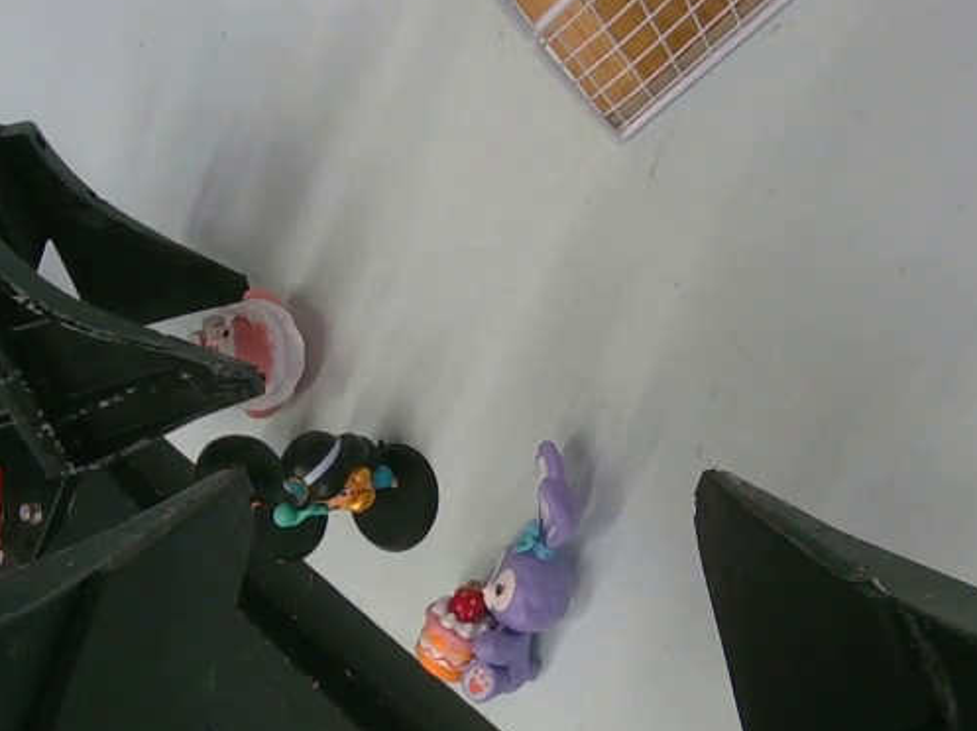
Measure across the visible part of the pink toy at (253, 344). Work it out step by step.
True size ≈ 4.9 cm
Endpoints: (226, 308), (292, 394)
Apparent size = √((292 − 226)² + (394 − 308)²) = 108 px
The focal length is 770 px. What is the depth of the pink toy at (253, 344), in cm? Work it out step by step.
Distance from the camera = focal length × true size ÷ apparent size = 770 × 4.9 ÷ 108 = 34.9 cm
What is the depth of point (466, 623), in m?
0.275
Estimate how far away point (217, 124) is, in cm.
42.8
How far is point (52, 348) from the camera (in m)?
0.272
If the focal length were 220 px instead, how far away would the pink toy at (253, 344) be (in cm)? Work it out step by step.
Distance from the camera = focal length × true size ÷ apparent size = 220 × 4.9 ÷ 108 = 10.0 cm
